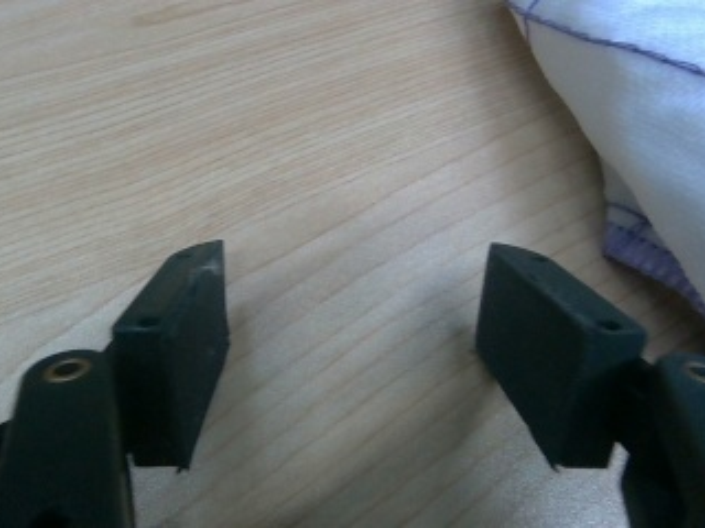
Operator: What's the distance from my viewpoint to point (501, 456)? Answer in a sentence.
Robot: The camera is separated from point (501, 456) by 3.8 inches.
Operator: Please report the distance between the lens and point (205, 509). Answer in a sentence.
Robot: The camera's distance to point (205, 509) comes out to 3.4 inches.
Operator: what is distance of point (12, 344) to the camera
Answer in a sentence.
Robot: The picture puts point (12, 344) at a depth of 3.9 inches.
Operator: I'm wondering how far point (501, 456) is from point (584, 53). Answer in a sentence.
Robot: Point (584, 53) and point (501, 456) are 4.0 inches apart.
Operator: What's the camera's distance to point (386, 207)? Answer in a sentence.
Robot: Point (386, 207) sits 4.9 inches from the camera.
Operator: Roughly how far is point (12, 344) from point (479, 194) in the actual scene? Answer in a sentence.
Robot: From point (12, 344) to point (479, 194) it is 4.6 inches.
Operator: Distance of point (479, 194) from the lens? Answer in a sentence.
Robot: In camera coordinates, point (479, 194) has a depth of 5.1 inches.
